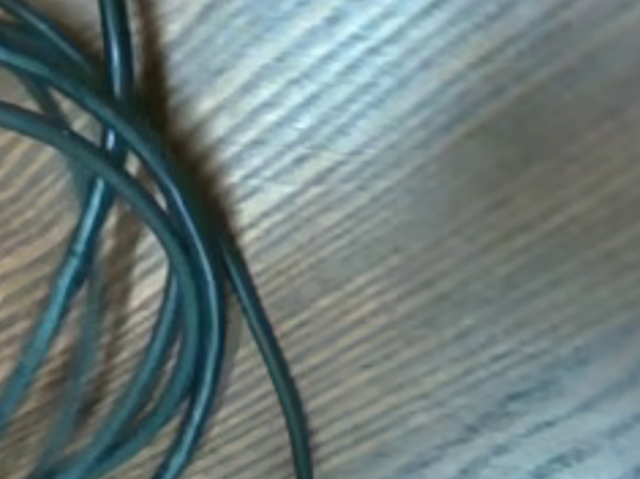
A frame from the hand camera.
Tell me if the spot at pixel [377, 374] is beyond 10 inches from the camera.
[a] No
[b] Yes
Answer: a
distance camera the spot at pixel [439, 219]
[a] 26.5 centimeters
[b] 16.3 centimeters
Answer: b
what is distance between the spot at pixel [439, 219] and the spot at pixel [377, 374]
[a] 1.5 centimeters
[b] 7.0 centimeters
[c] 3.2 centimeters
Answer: c
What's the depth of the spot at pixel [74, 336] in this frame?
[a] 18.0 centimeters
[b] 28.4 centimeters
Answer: a
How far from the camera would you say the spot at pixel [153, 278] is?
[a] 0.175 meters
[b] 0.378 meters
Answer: a
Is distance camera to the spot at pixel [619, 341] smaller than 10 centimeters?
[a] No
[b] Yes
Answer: a
